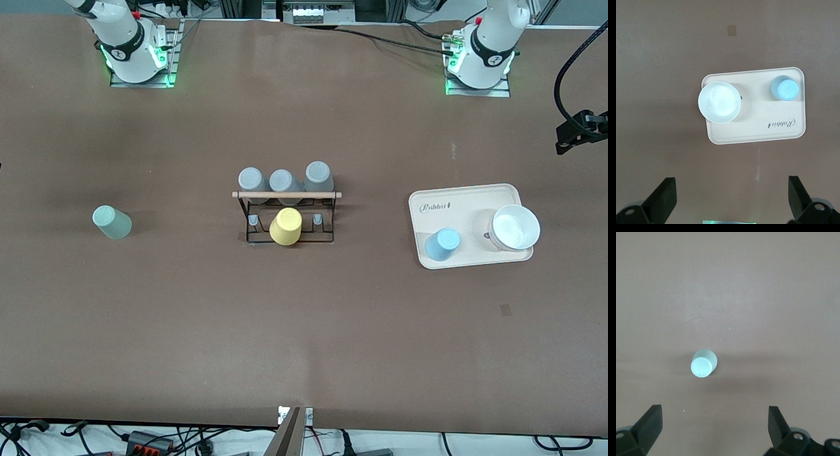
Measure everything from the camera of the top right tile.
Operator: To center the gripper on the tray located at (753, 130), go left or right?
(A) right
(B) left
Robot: (A) right
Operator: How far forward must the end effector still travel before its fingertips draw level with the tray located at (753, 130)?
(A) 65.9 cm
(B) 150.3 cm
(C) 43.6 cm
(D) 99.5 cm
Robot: (C) 43.6 cm
